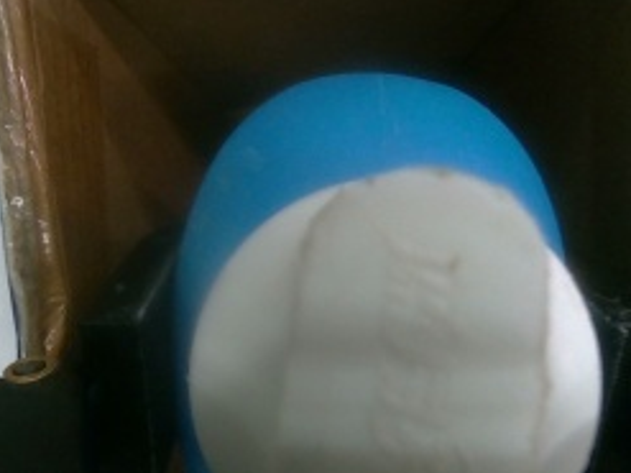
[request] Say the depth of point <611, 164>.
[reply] 10.0 centimeters
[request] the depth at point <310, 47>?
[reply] 15.4 centimeters
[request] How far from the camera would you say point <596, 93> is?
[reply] 10.3 centimeters
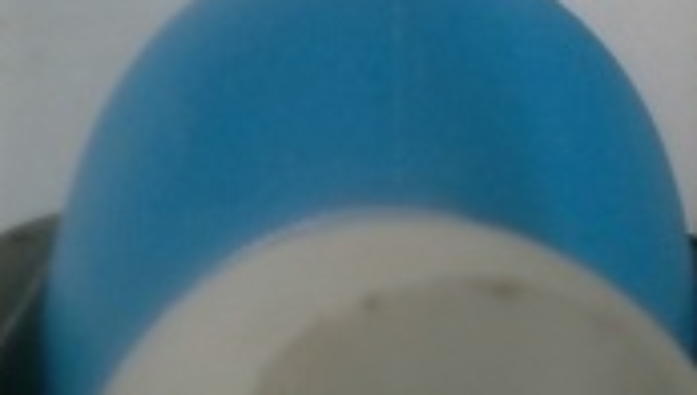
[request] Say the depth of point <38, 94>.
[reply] 22.2 centimeters
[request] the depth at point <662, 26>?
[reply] 23.0 centimeters
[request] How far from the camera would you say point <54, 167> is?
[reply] 22.3 centimeters
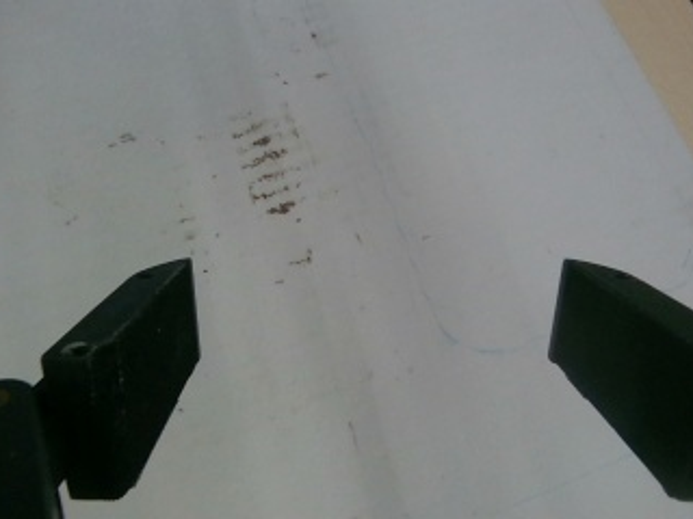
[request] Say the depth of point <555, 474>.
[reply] 24.7 centimeters
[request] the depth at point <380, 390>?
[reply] 25.1 centimeters
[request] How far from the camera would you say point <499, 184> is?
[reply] 29.2 centimeters
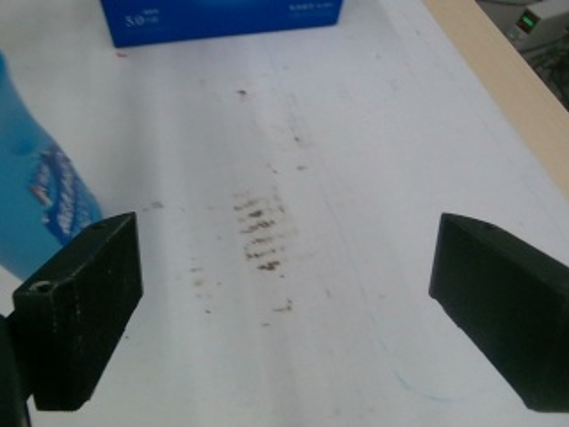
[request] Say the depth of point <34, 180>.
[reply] 18.0 centimeters
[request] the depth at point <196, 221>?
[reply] 30.2 centimeters
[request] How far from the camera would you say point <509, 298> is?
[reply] 8.0 centimeters
